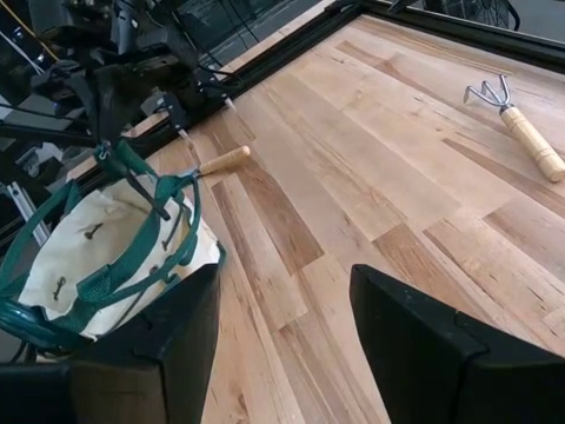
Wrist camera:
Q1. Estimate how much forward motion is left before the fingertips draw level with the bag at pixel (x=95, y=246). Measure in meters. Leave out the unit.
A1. 0.291

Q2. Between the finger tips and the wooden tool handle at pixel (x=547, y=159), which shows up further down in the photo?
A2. the finger tips

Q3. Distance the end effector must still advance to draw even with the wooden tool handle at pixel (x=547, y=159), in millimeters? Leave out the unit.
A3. 233

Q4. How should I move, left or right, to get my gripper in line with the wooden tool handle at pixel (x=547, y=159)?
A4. right

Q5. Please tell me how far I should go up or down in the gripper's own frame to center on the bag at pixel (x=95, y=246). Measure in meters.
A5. 0.131 down

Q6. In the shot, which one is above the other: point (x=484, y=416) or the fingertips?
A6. the fingertips

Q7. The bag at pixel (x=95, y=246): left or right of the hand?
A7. left

